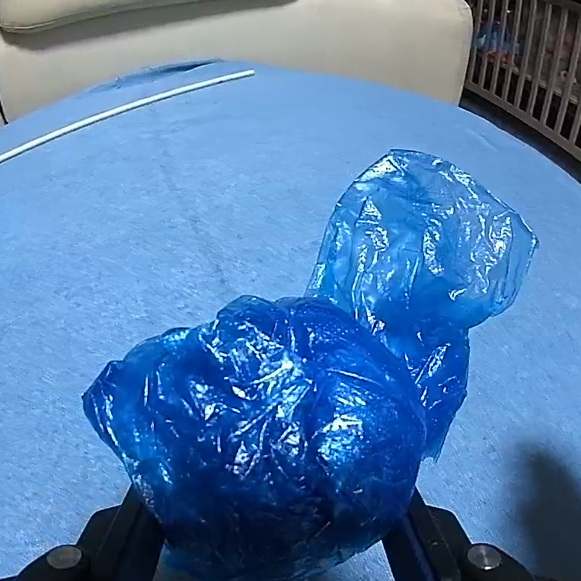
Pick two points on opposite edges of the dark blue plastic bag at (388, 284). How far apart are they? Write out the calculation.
Physical size ≈ 4.6 cm
Edges: (320, 251), (472, 326)
Size in pixels = √((472 - 320)² + (326 - 251)²) = 169 px
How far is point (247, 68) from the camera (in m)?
0.639
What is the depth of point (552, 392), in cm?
22.8
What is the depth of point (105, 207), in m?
0.362
